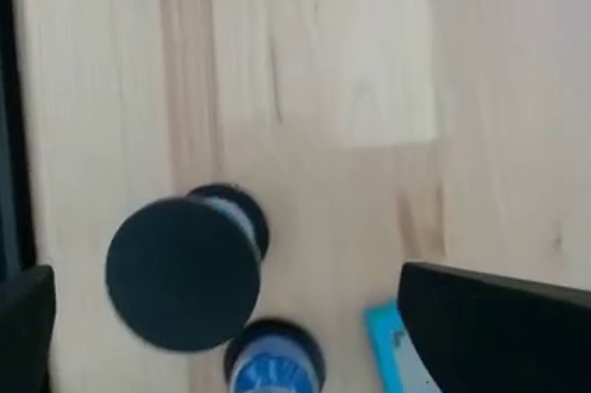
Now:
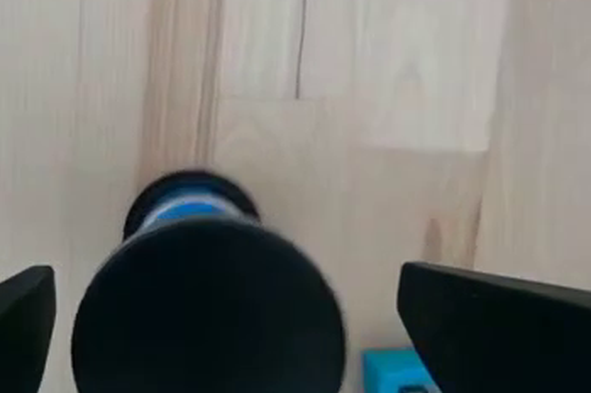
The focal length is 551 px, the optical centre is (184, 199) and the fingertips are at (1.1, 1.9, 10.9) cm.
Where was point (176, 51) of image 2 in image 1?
[188, 102]
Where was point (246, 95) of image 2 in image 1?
[243, 125]
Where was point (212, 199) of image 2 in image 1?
[217, 200]
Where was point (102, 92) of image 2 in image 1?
[140, 138]
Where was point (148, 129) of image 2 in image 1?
[176, 159]
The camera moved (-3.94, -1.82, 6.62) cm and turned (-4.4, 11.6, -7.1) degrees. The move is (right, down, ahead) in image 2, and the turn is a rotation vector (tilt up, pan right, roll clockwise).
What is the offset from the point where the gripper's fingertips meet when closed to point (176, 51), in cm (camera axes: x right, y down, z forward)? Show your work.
Match in image 1: (188, 102)
Lens distortion: small
Without the rotation = (188, 102) rotated by (4.4, -11.6, 7.1) degrees = (90, 50)
Shift in x = 90 − 176 = -86 px
Pixels from centre = 90 − 184 = -94 px
Depth = (focal length × move right − pixels from centre × move ahead) / shift = (551 × (-3.94) − (-94) × 6.62) / (-86) = (-2170.94 − (-622.28)) / (-86) = -1548.66 / (-86) = 18.0 cm
Right of the camera = (x − centre x) × depth / focal length = (176 − 184) × 18.0 / 551 = -0.3 cm
Down from the camera = (y − centre y) × depth / focal length = (51 − 199) × 18.0 / 551 = -4.8 cm
Offset = (right, down, depth) − fingertips = (-0.3, -4.8, 18.0) − (1.1, 1.9, 10.9) = (-1.4, -6.7, 7.1) cm
Between the fingers? no
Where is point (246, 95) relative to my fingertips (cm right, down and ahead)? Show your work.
Match in image 1: (243, 125)
Lens distortion: small
Without the rotation = (243, 125) rotated by (4.4, -11.6, 7.1) degrees = (143, 83)
Shift in x = 143 − 246 = -103 px
Pixels from centre = 143 − 184 = -41 px
Depth = (focal length × move right − pixels from centre × move ahead) / shift = (551 × (-3.94) − (-41) × 6.62) / (-103) = (-2170.94 − (-271.42)) / (-103) = -1899.52 / (-103) = 18.4 cm
Right of the camera = (x − centre x) × depth / focal length = (246 − 184) × 18.4 / 551 = 2.1 cm
Down from the camera = (y − centre y) × depth / focal length = (95 − 199) × 18.4 / 551 = -3.5 cm
Offset = (right, down, depth) − fingertips = (2.1, -3.5, 18.4) − (1.1, 1.9, 10.9) = (1.0, -5.4, 7.5) cm
Between the fingers? no
